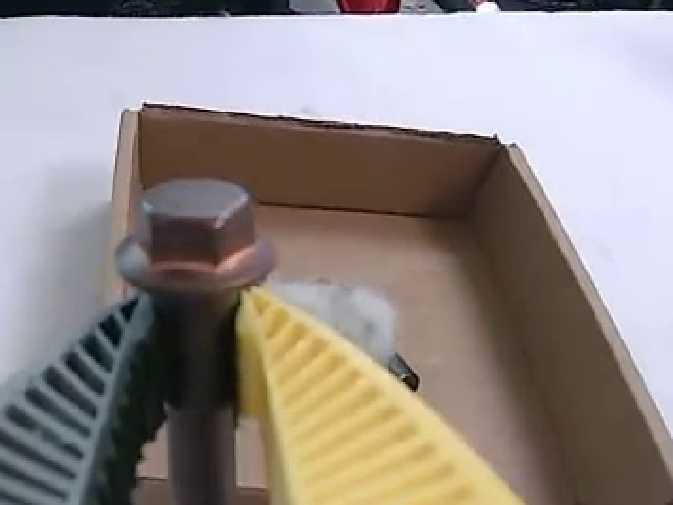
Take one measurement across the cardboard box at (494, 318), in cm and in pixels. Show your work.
True span ≈ 19.3 cm
Endpoints: (192, 110), (671, 440)
Span in pixels = √((671 − 192)² + (440 − 110)²) = 582 px
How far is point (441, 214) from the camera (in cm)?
36.2
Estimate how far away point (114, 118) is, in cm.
38.7
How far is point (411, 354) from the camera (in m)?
0.298
